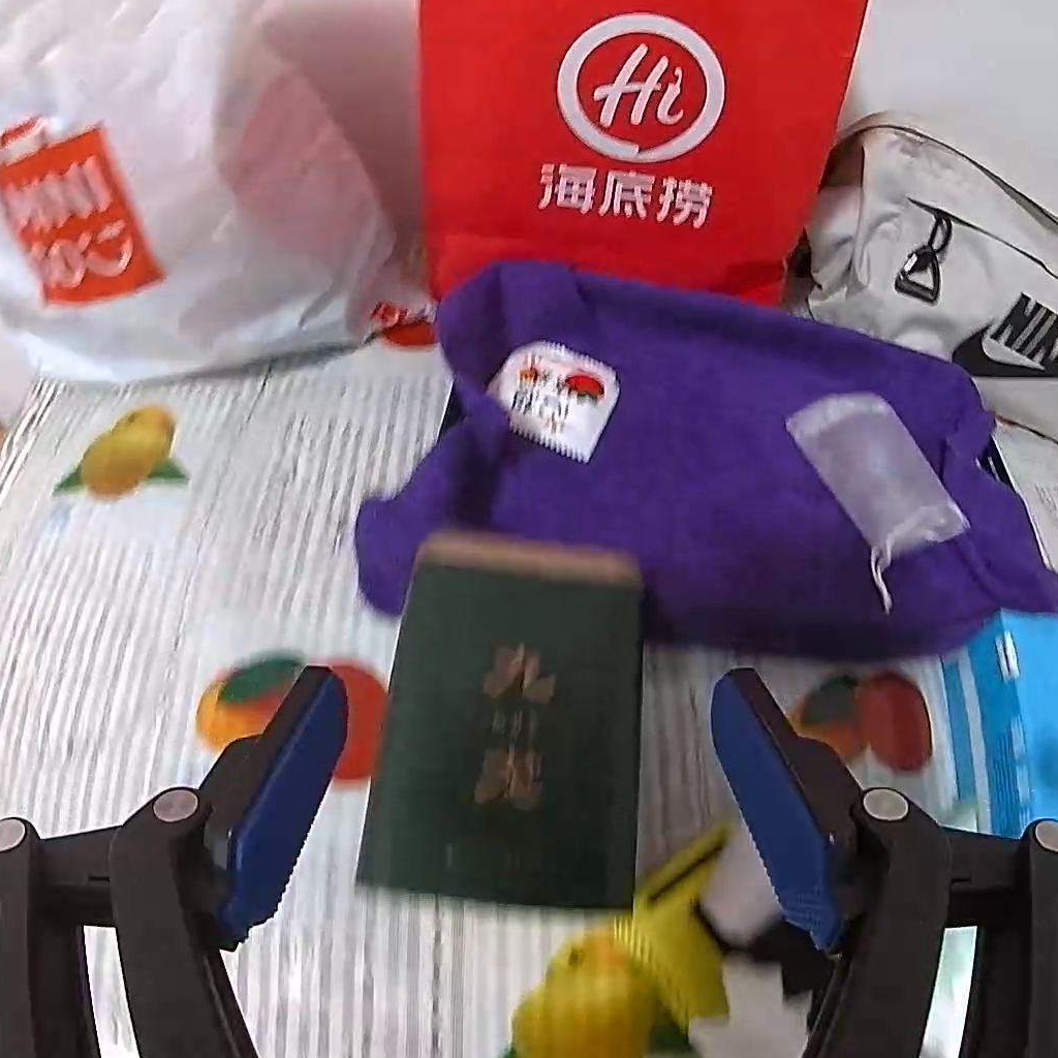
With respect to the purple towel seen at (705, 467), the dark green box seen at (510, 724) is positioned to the left in the frame.
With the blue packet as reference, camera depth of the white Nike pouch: farther.
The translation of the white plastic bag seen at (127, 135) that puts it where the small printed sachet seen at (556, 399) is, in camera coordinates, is 0.18 meters right, 0.09 meters down and 0.15 meters forward.
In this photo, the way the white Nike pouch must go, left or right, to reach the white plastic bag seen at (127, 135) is left.
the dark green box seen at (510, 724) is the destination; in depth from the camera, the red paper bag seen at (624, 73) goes closer
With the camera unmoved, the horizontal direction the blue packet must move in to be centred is left.
